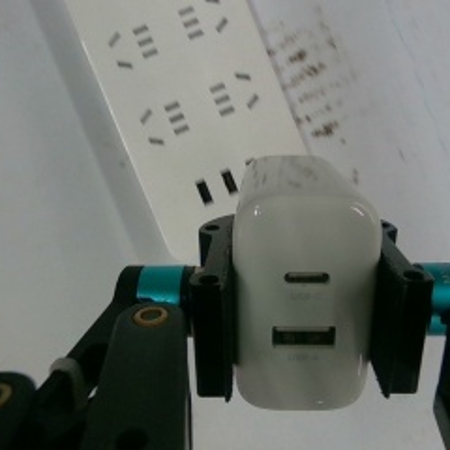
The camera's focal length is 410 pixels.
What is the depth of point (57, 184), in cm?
23.8
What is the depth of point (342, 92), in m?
0.24
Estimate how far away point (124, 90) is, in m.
0.21
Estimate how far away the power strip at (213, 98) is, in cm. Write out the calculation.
Real size ≈ 8.5 cm
Opposite edges: (119, 134), (275, 75)
Apparent size = √((275 - 119)² + (134 - 75)²) = 167 px
Depth = focal length · real size / apparent size = 410 · 8.5 / 167 = 20.9 cm
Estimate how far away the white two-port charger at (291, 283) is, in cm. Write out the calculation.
Real size ≈ 2.8 cm
Opposite edges: (237, 283), (374, 283)
Apparent size = 374 - 237 = 137 px
Depth = focal length · real size / apparent size = 410 · 2.8 / 137 = 8.4 cm
